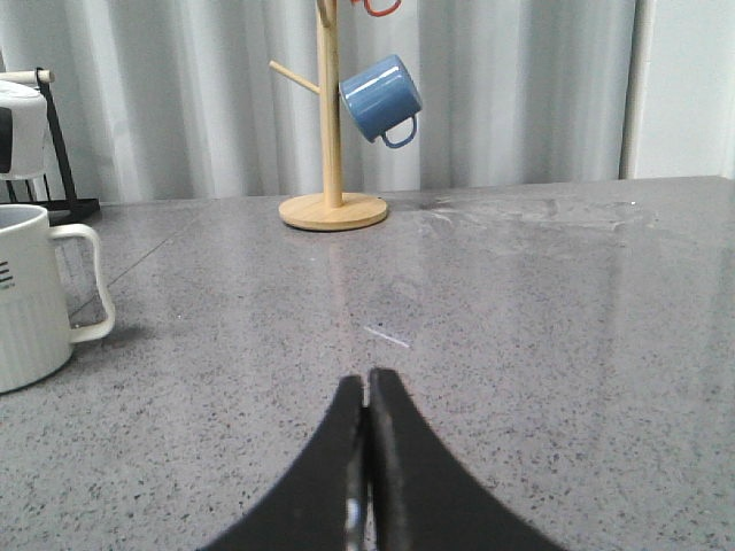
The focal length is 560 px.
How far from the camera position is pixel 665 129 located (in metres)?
0.745

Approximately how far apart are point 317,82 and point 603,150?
0.392 meters

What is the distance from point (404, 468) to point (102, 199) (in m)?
0.835

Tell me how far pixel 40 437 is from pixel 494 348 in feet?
0.836

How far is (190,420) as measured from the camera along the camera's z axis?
0.969 ft

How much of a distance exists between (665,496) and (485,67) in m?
0.626

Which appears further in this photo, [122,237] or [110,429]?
[122,237]

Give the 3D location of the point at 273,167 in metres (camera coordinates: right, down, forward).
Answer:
(-0.127, -0.135, 0.801)

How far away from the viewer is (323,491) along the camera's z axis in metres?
0.072

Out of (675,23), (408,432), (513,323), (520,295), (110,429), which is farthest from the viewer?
(675,23)

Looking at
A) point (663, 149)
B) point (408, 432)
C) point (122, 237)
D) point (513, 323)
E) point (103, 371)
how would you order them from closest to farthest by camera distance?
point (408, 432) → point (103, 371) → point (513, 323) → point (122, 237) → point (663, 149)

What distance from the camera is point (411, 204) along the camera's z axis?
2.304ft

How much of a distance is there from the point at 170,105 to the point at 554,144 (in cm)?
53.0

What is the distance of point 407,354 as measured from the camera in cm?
34.9

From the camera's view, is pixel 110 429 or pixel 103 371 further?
pixel 103 371

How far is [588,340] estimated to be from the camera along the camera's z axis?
1.166 ft

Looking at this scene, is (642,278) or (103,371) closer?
(103,371)

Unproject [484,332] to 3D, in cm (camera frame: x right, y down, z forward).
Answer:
(7.9, 4.6, 37.2)

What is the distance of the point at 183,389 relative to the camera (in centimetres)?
32.5

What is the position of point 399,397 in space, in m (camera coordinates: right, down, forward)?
(0.006, 0.024, 0.100)

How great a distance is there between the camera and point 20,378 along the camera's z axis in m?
0.331

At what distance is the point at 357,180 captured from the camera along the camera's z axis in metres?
0.803

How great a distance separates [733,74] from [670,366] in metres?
0.573
